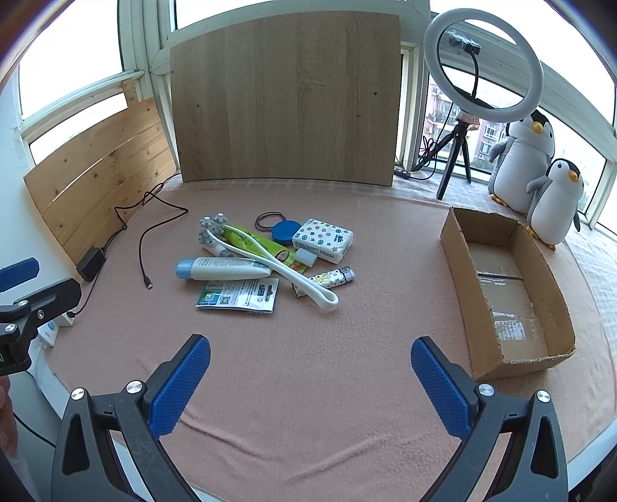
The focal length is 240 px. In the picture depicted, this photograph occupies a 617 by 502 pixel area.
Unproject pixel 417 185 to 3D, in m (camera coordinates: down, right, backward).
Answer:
(-0.190, 0.249, -0.486)

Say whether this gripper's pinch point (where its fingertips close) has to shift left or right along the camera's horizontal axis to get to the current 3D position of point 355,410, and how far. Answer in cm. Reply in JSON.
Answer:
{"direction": "right", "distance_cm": 4.4}

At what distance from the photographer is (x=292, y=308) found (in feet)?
0.952

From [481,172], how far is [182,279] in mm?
782

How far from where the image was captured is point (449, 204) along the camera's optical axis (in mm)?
435

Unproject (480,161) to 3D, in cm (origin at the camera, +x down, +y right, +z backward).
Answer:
(-30.5, 48.8, -49.8)

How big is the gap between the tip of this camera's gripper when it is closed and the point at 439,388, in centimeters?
7.5

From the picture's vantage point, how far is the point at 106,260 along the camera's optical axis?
0.372 m

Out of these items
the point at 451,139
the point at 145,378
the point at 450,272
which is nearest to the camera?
the point at 145,378

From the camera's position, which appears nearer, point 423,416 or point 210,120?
point 423,416

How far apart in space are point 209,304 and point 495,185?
68.2 centimetres

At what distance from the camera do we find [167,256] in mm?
367

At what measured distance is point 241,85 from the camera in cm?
39.4

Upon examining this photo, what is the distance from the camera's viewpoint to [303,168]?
50.0 cm

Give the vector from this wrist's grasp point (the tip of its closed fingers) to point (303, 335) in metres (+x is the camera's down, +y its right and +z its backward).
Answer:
(0.041, -0.009, -0.136)

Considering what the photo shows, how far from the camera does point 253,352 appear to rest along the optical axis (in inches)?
9.91

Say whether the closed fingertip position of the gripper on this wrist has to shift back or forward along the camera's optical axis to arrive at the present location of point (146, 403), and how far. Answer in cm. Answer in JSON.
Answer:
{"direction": "back", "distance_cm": 7.4}

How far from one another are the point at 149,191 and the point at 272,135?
1.245ft

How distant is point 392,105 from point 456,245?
30.8cm

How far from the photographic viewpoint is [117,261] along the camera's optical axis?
368 mm

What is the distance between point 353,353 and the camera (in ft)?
0.809

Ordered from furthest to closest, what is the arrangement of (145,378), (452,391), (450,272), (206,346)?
(450,272) > (145,378) > (206,346) > (452,391)

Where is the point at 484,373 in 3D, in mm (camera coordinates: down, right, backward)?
(112, 187, -185)

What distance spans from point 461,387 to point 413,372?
0.619ft

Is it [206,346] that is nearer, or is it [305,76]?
[206,346]

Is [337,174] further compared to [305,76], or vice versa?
[337,174]

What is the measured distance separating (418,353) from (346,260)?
25.0cm
